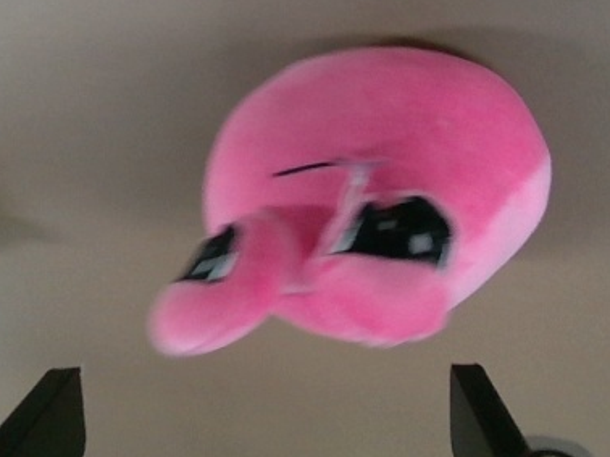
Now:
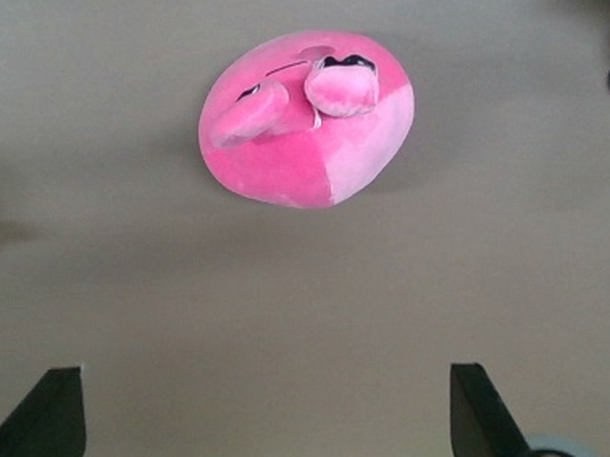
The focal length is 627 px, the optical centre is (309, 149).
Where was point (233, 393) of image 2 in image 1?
[289, 425]
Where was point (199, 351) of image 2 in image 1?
[248, 380]
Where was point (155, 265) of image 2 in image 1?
hidden
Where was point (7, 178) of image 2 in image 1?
[13, 173]
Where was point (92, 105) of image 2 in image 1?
[94, 99]
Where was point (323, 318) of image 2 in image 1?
[398, 379]
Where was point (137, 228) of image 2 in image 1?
[167, 247]
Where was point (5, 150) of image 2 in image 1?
[5, 142]
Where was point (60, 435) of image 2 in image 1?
on the gripper
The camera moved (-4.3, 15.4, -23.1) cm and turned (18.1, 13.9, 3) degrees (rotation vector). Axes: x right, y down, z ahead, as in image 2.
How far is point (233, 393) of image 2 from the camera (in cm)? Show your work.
Same point in image 1: (289, 425)
Lens distortion: small
Corrected for the turn = (289, 425) rotated by (-18.1, -13.9, -3) degrees = (133, 736)
Parallax in y = 736 - 393 = 343 px
Pixels from centre = 736 - 149 = 587 px
Depth = (focal length * move down - pixels from centre * move ahead) / parallax = (627 * 15.4 - 587 * (-23.1)) / 343 = (9655.8 - (-13559.7)) / 343 = 23215.5 / 343 = 67.7 cm
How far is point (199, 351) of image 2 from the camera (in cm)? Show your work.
Same point in image 1: (248, 380)
Lens distortion: small
Corrected for the turn = (248, 380) rotated by (-18.1, -13.9, -3) degrees = (78, 679)
Parallax in y = 679 - 351 = 328 px
Pixels from centre = 679 - 149 = 530 px
Depth = (focal length * move down - pixels from centre * move ahead) / parallax = (627 * 15.4 - 530 * (-23.1)) / 328 = (9655.8 - (-12243)) / 328 = 21898.8 / 328 = 66.8 cm
